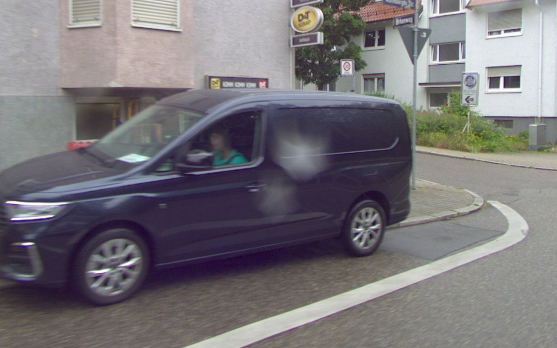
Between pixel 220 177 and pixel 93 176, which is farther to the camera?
pixel 220 177

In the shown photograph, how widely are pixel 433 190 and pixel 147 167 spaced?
24.3ft

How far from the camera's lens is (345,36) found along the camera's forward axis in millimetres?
28495

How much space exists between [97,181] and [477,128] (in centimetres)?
1797

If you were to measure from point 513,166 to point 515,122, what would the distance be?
38.4ft

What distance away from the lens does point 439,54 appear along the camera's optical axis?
28.6 metres

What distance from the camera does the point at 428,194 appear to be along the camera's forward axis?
996cm

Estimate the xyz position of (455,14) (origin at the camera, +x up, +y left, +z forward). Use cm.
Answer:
(832, -955, 2723)

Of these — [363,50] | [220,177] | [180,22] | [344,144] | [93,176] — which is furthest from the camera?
[363,50]

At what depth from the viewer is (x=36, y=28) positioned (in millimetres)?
8620

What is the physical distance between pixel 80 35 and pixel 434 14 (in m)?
23.7

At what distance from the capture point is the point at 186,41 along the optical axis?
31.8 feet

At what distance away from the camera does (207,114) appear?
4.52m

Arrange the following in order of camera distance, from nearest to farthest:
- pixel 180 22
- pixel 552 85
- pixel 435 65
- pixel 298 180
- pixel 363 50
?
pixel 298 180, pixel 180 22, pixel 552 85, pixel 435 65, pixel 363 50

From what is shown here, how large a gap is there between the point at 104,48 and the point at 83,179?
5.51 meters

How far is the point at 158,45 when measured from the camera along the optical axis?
30.3ft

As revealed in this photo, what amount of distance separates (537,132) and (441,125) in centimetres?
458

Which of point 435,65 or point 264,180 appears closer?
point 264,180

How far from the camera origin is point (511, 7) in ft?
82.6

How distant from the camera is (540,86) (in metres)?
24.7

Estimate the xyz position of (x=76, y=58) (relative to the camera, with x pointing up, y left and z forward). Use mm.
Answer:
(2070, 3806, 8913)

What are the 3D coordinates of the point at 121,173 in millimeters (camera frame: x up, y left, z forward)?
(-1, 1334, 4136)
